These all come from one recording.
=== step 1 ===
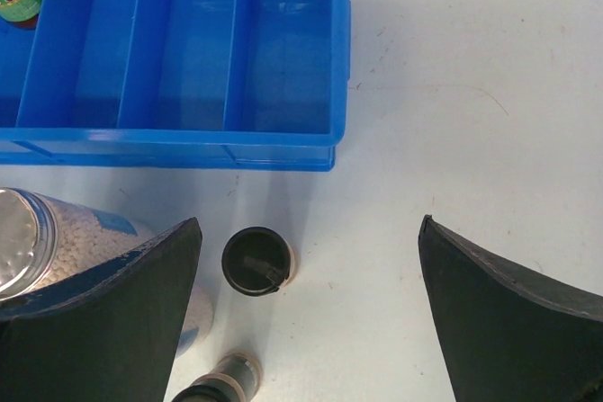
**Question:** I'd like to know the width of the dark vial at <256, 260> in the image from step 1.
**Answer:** To fit around the dark vial at <256, 260> in the image from step 1, the fingers should spread 0.042 m.

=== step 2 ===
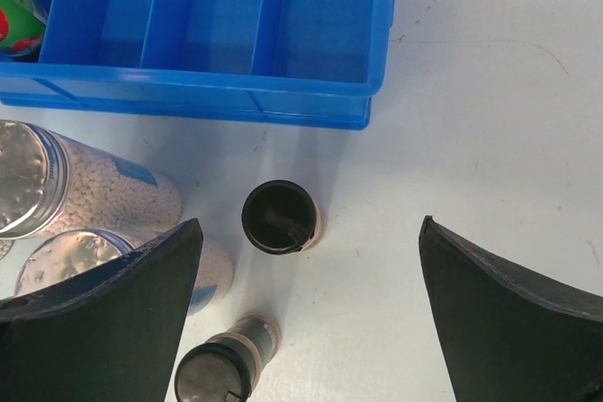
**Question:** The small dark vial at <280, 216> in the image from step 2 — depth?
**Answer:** The small dark vial at <280, 216> in the image from step 2 sits 0.211 m from the camera.

